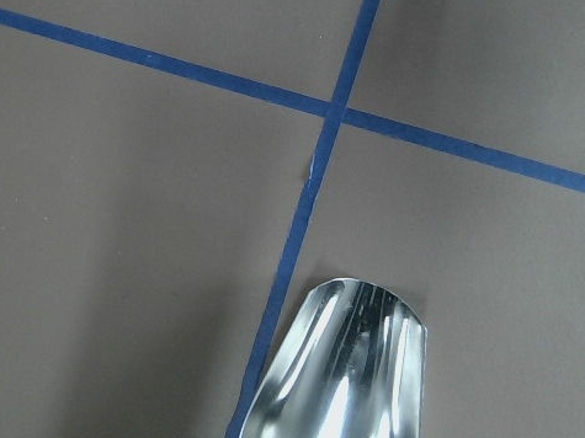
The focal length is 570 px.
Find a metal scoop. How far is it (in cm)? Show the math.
Pixel: (329, 436)
Edges: (258, 391), (420, 403)
Span in pixels = √((420 − 258)² + (403 − 391)²) = 162 px
True span ≈ 9.3 cm
Distance from the camera = focal length × true span / span in pixels = 570 × 9.3 / 162 = 32.7 cm
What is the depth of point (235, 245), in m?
0.356
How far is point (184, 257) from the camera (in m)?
0.360
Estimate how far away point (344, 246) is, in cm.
34.9
